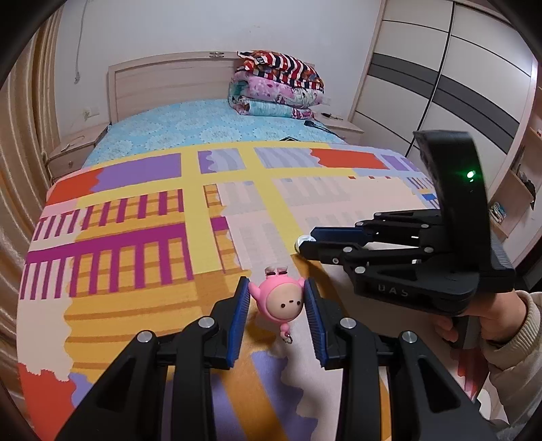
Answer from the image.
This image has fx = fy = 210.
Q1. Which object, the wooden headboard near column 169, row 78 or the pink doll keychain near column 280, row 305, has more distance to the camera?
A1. the wooden headboard

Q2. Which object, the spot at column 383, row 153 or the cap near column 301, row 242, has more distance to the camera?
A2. the spot at column 383, row 153

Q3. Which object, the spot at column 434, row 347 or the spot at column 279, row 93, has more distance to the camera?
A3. the spot at column 279, row 93

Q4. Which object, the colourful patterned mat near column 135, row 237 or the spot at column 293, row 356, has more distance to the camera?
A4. the colourful patterned mat near column 135, row 237

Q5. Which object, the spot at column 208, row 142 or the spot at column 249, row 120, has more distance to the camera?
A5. the spot at column 249, row 120

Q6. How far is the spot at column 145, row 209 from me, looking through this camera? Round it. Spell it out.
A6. eight inches

